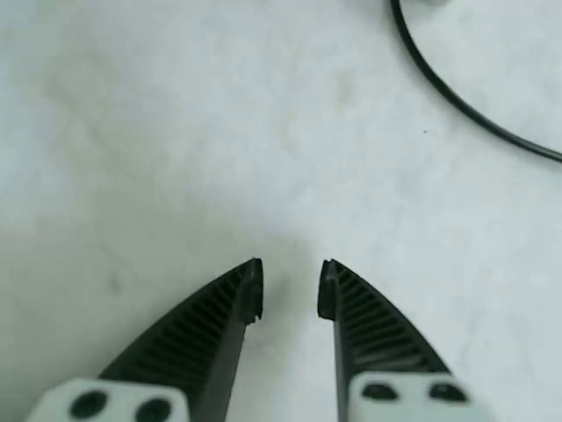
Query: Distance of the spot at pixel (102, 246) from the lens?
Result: 15.7 centimetres
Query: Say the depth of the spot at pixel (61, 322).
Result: 15.4 centimetres
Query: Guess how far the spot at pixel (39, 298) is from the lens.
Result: 15.4 centimetres
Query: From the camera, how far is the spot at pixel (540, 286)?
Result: 16.0 centimetres
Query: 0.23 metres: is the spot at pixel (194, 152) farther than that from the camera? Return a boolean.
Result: false
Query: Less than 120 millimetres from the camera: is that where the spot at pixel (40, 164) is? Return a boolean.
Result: false
